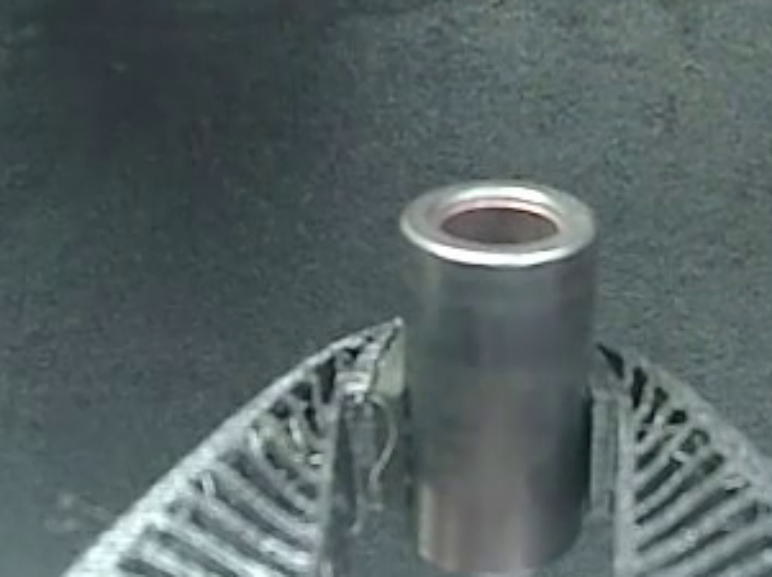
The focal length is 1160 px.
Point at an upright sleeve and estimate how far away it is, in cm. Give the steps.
Location: (498, 283)
Edge pixels: (410, 385), (589, 375)
Apparent span = sqrt((589 - 410)^2 + (385 - 375)^2) = 179 px
True span: about 1.8 cm
Distance from the camera = focal length * true span / apparent span = 1160 * 1.8 / 179 = 11.7 cm
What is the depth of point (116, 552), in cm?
9.1
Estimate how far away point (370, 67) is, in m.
0.272
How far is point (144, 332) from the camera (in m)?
0.270
